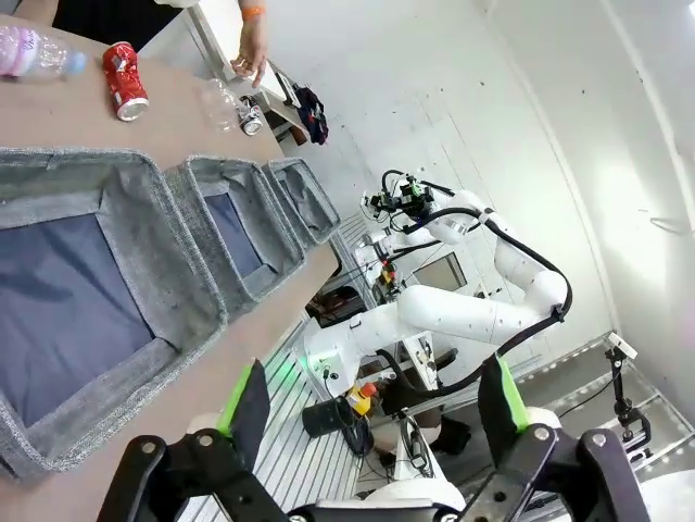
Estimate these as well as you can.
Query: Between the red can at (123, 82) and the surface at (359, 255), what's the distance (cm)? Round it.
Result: 175 centimeters
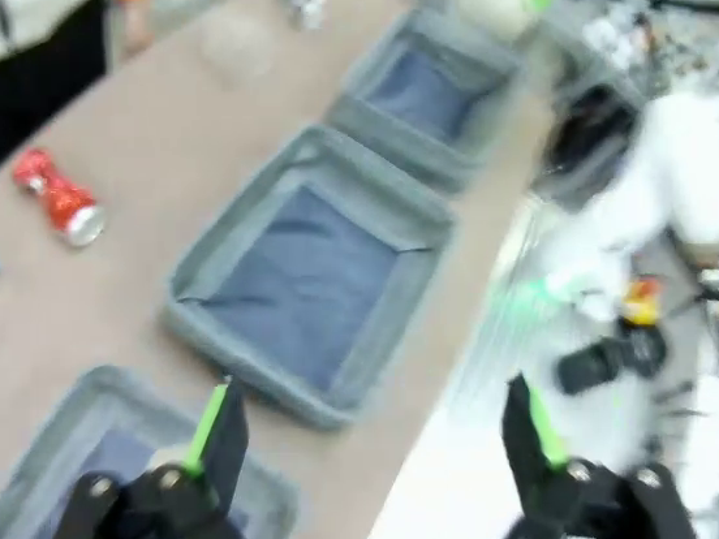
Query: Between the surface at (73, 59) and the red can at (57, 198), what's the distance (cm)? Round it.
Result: 29 centimeters
